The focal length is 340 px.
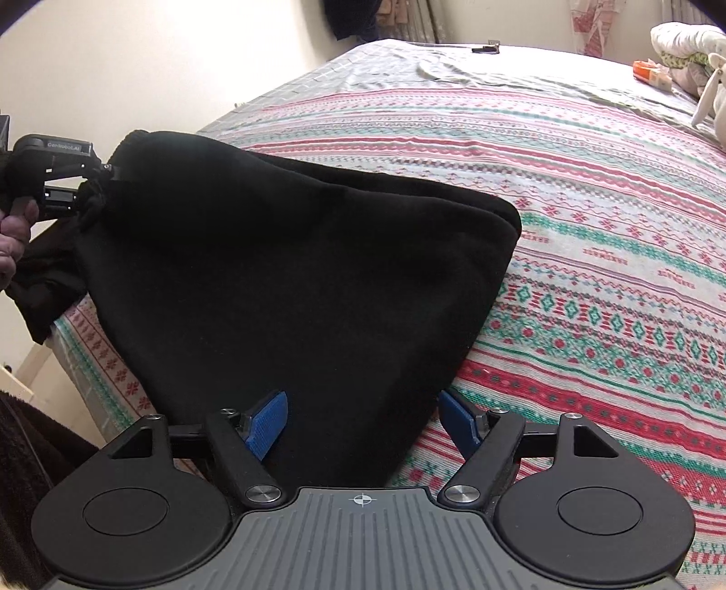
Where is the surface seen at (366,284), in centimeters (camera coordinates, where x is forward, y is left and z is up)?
(18.9, -0.1, 1.6)

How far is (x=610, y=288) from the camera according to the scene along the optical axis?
0.19m

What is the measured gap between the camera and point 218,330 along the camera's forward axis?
0.19m

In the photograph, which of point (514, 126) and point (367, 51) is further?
point (367, 51)

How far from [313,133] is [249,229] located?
1.193ft

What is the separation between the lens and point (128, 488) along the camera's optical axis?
0.05m

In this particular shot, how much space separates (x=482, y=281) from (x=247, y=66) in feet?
6.46

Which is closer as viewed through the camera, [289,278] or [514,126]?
[289,278]

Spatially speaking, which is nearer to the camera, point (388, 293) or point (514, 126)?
point (388, 293)

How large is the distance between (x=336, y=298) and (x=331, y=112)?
55.8 cm

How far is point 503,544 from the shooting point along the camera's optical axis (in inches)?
1.67

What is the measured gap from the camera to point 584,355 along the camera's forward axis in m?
0.17

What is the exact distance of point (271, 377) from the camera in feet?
0.56

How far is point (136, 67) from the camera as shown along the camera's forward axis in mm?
940

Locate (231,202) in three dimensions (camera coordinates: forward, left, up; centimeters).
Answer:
(23.7, 10.3, 8.5)

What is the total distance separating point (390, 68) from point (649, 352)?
105.2cm

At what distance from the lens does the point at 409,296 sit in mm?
183
